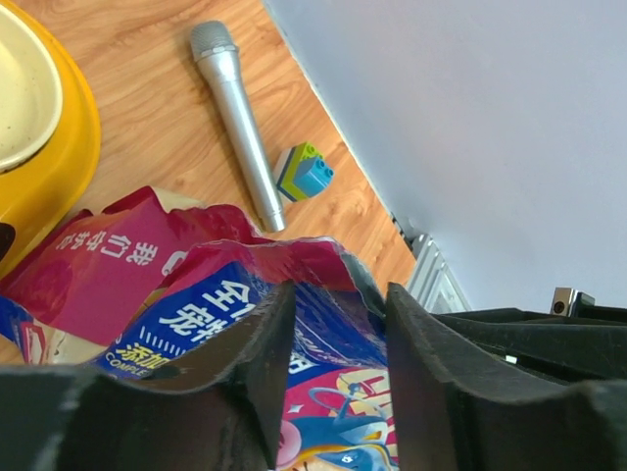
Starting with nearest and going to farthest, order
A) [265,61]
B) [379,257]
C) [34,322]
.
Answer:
1. [34,322]
2. [265,61]
3. [379,257]

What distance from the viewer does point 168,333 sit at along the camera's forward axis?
0.677 feet

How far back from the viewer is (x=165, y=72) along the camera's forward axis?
0.447 meters

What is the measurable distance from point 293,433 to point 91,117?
1.026 feet

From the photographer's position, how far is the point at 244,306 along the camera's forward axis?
20.6cm

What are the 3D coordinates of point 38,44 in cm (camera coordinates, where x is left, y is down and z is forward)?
(19.5, -13.5, 31.4)

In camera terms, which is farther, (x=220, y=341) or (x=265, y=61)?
(x=265, y=61)

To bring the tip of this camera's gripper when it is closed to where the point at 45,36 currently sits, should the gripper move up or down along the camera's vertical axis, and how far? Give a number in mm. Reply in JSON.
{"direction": "up", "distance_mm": 170}

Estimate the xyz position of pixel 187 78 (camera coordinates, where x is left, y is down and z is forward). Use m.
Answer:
(0.134, -0.168, 0.465)

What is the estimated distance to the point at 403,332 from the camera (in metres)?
0.101

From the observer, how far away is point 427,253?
77.7 cm

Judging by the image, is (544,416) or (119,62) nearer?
(544,416)

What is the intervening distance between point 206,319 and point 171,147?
0.284m

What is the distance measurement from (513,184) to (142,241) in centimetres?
56.0

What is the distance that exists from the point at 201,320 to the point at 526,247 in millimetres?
656

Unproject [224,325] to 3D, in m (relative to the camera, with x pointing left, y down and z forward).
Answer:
(0.043, 0.044, 0.211)

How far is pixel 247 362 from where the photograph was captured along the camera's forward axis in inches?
3.10

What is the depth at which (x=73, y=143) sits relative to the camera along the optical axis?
0.342 m

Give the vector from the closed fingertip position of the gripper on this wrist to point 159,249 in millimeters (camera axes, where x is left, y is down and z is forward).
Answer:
(106, -10, 126)

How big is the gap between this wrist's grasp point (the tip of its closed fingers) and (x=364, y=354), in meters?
0.036

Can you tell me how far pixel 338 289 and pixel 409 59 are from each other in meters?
0.526

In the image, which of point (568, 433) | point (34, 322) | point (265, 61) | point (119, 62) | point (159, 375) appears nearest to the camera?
point (568, 433)

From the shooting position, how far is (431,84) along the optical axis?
59.4 centimetres

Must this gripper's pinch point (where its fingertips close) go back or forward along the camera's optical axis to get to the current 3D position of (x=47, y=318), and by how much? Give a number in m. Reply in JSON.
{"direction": "forward", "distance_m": 0.111}

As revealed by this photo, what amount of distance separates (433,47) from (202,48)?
0.303 metres

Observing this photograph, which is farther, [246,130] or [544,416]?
[246,130]

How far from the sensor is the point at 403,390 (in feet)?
0.333
